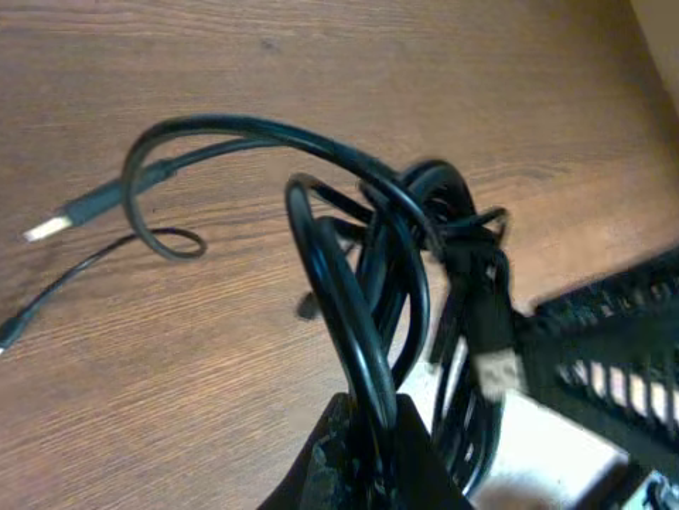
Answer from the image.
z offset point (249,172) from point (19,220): 2.8 inches
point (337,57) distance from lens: 15.9 inches
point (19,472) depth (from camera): 9.6 inches
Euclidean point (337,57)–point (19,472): 14.2 inches
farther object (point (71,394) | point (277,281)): point (277,281)
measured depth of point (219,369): 11.7 inches
